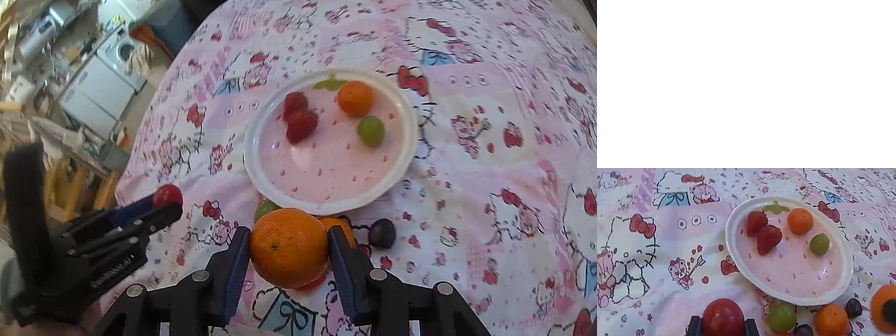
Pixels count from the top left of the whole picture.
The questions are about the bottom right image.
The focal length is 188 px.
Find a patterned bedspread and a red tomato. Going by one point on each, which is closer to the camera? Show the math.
Patterned bedspread: pixel (629, 251), depth: about 22.6 cm
Red tomato: pixel (723, 324), depth: about 11.0 cm
Compare the depths: 11.0 < 22.6
Closer to the camera: red tomato
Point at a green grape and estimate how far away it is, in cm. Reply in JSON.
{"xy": [819, 244], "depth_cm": 25.2}
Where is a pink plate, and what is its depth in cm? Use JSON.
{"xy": [827, 291], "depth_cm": 22.1}
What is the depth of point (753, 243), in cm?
27.0
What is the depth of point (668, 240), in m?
0.25
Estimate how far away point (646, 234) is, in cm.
23.7
